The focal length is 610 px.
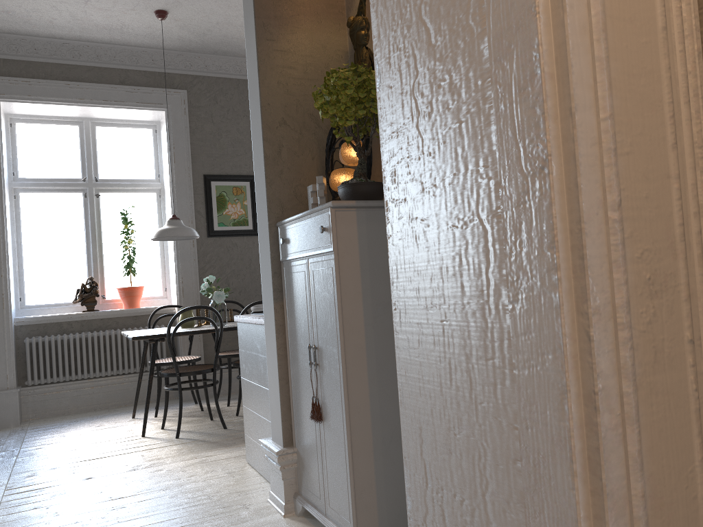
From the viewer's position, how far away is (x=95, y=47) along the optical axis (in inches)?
216

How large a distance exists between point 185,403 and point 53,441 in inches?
50.9

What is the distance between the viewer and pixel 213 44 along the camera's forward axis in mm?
5665

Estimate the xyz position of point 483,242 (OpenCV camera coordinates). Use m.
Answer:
(0.13, -0.02, 0.73)

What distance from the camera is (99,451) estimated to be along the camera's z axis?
4.05m

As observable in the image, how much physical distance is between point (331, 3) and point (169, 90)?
3412 mm

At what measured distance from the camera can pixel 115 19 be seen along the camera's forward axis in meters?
5.01

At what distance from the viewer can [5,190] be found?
5.19m

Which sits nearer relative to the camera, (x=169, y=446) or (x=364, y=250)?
(x=364, y=250)

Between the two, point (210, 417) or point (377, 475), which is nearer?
point (377, 475)

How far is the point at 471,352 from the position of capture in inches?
29.9

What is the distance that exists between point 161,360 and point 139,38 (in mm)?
2862

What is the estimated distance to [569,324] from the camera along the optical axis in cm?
62

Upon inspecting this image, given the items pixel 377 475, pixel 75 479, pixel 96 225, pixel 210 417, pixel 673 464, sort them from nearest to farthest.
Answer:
pixel 673 464
pixel 377 475
pixel 75 479
pixel 210 417
pixel 96 225

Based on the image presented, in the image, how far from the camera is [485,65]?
27.8 inches

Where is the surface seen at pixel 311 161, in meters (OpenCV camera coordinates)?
(-0.31, -0.47, 2.83)

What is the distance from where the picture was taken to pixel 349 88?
2.25 meters

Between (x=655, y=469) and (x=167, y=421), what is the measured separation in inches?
188

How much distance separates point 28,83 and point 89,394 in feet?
9.21

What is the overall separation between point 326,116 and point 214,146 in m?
4.03

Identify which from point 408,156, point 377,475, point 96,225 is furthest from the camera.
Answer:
point 96,225

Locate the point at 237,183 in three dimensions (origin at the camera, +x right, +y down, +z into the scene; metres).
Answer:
(-1.41, -0.80, 6.08)

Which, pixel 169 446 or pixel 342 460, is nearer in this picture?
pixel 342 460
